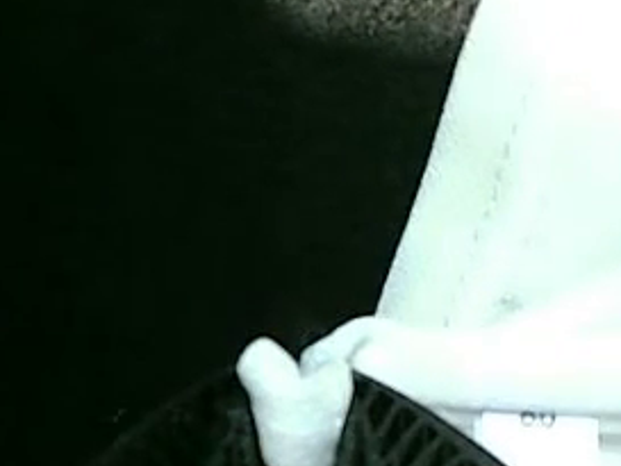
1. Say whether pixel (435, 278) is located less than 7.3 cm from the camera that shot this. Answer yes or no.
No.
